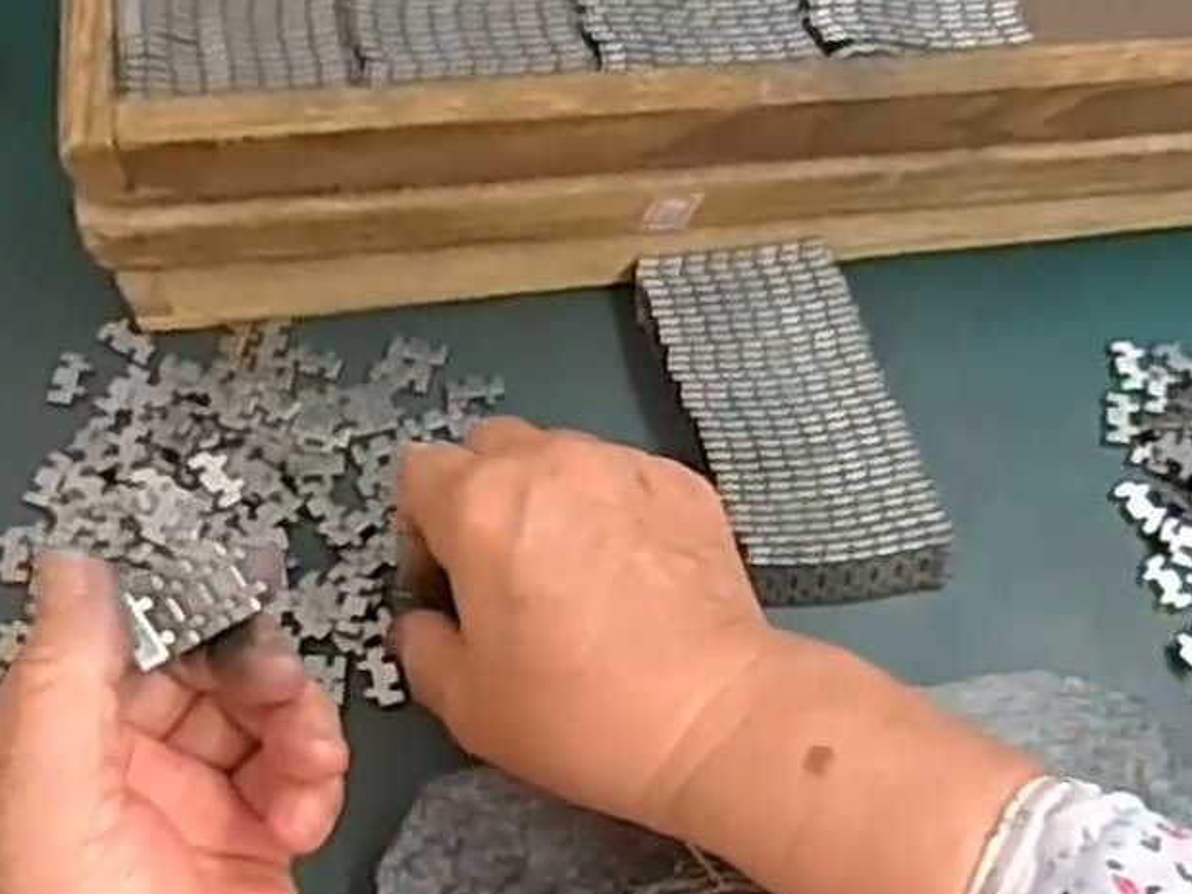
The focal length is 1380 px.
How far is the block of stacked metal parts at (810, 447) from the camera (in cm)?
41.7
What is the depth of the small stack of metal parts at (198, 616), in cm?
30.0
